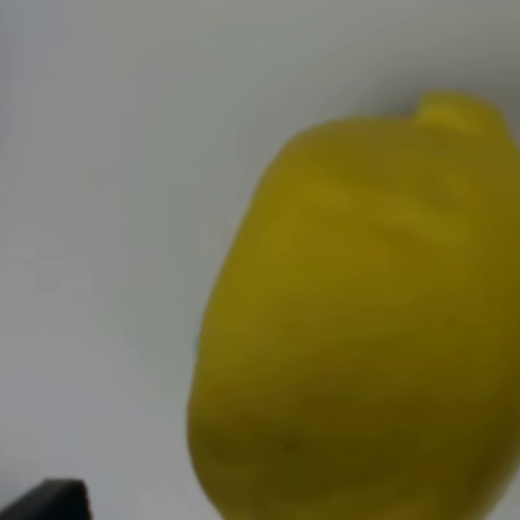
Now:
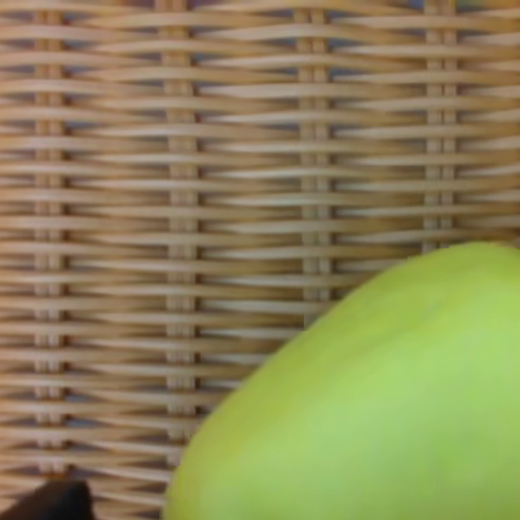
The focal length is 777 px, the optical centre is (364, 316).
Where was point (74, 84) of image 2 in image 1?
out of view
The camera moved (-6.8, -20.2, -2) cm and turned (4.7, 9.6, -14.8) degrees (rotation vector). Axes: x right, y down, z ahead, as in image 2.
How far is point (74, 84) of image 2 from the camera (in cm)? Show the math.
In image 1: out of view, so can't triangulate
Depth by eye ≈ 15.1 cm
